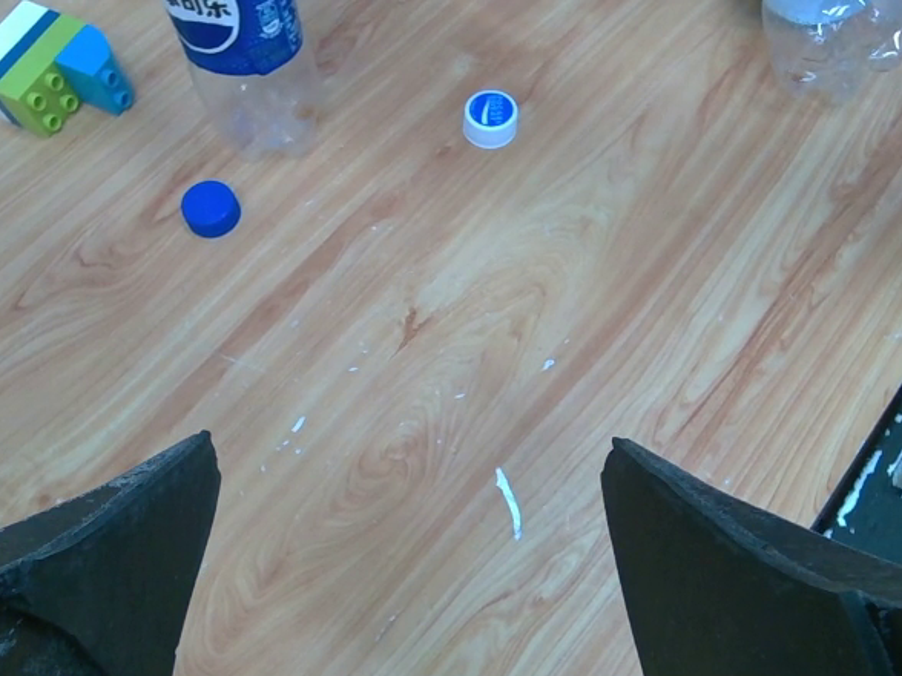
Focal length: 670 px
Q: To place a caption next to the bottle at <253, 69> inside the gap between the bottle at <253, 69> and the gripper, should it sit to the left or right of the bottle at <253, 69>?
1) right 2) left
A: 1) right
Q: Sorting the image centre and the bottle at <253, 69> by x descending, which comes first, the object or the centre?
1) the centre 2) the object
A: 1) the centre
